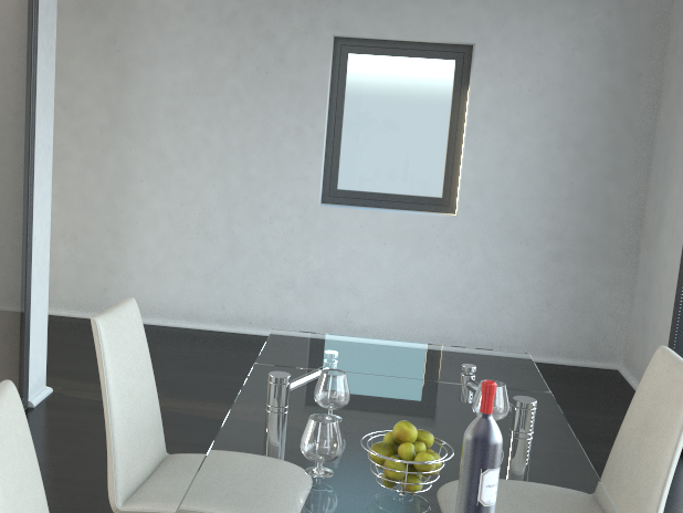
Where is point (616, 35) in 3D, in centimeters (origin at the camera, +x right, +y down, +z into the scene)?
(168, -136, 621)

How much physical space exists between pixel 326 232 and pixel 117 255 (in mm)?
1433

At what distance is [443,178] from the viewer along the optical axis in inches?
260

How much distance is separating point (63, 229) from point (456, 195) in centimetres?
267

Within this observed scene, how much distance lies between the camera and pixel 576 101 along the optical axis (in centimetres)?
628

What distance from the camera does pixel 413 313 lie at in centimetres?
654

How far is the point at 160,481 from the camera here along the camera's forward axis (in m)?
2.80

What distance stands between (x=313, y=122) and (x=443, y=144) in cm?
89

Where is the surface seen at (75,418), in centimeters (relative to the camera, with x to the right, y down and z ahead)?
(-128, 78, 462)

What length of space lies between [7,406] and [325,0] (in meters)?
4.79

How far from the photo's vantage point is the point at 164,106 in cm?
641

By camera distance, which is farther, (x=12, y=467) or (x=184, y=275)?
(x=184, y=275)

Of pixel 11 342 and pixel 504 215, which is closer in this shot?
pixel 11 342

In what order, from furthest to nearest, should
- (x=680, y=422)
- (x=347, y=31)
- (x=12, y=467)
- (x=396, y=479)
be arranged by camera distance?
(x=347, y=31)
(x=680, y=422)
(x=396, y=479)
(x=12, y=467)

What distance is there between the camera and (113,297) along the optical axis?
21.7 feet

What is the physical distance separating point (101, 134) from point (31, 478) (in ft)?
15.7

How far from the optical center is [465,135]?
6.37 metres

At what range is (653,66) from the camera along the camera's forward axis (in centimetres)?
623

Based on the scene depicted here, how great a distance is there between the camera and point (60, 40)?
6376 millimetres

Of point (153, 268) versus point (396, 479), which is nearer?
point (396, 479)

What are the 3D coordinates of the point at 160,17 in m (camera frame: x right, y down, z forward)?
(-1.17, -1.55, 6.32)

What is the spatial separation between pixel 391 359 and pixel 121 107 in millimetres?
3737

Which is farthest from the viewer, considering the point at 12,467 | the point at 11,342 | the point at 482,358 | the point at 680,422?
the point at 11,342
